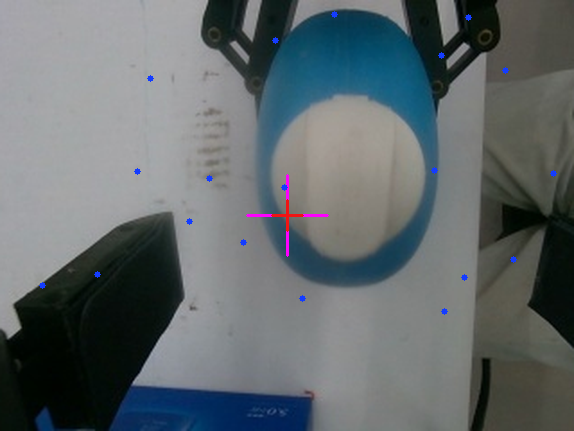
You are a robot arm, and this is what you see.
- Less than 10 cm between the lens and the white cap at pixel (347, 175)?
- yes
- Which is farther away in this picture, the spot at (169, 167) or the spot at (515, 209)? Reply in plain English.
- It would be the spot at (515, 209).
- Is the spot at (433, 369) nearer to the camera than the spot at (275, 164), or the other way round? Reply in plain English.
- The spot at (275, 164) sits closer.
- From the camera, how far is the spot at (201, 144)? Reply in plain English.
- I'd estimate 36.0 cm.
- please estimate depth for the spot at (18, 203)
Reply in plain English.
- About 39.1 cm.
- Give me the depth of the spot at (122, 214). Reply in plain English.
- Maybe 37.6 cm.
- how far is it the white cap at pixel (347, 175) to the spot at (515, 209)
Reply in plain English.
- roughly 53.8 cm
